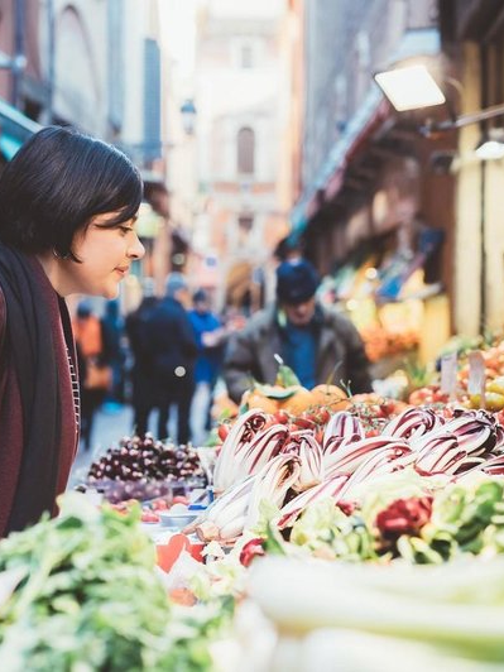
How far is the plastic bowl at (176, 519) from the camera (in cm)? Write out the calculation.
Edge pixels: (159, 515), (198, 515)
Real span ≈ 12.8 cm
Apparent span = 198 − 159 = 39 px
Focal length ≈ 1020 px
Distance from the camera = focal length × real span ÷ apparent span = 1020 × 12.8 ÷ 39 = 334.8 cm
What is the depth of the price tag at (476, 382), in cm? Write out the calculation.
Edge pixels: (481, 351), (479, 406)
Real span ≈ 23.6 cm
Apparent span = √((481 − 479)² + (406 − 351)²) = 55 px
Distance from the camera = focal length × real span ÷ apparent span = 1020 × 23.6 ÷ 55 = 437.7 cm
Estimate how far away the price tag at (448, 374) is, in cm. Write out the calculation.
Edge pixels: (449, 352), (449, 396)
Real span ≈ 20.3 cm
Apparent span = 396 − 352 = 44 px
Distance from the camera = focal length × real span ÷ apparent span = 1020 × 20.3 ÷ 44 = 470.6 cm
